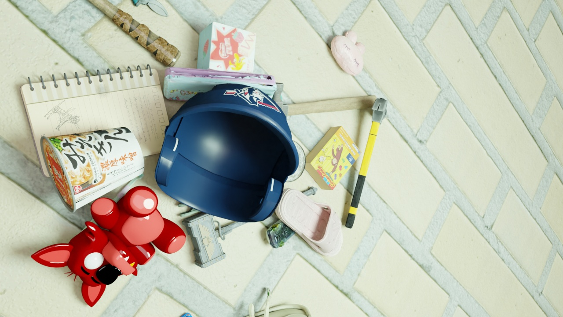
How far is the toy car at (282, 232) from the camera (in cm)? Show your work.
Endpoints: (270, 245), (289, 227)
True size ≈ 5.8 cm
Size in pixels = √((289 − 270)² + (245 − 227)²) = 26 px
Focal length ≈ 400 px
Distance = focal length × true size / size in pixels = 400 × 5.8 / 26 = 89.2 cm
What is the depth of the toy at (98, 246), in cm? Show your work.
Endpoints: (44, 265), (149, 188)
True size ≈ 22.0 cm
Size in pixels = √((149 − 44)² + (265 − 188)²) = 130 px
Distance = focal length × true size / size in pixels = 400 × 22.0 / 130 = 67.7 cm
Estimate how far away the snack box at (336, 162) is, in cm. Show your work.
Endpoints: (349, 136), (313, 179)
True size ≈ 13.3 cm
Size in pixels = √((349 − 313)² + (179 − 136)²) = 56 px
Distance = focal length × true size / size in pixels = 400 × 13.3 / 56 = 95.0 cm
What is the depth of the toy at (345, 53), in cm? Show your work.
Endpoints: (350, 30), (350, 75)
True size ≈ 11.0 cm
Size in pixels = 75 − 30 = 45 px
Distance = focal length × true size / size in pixels = 400 × 11.0 / 45 = 97.8 cm
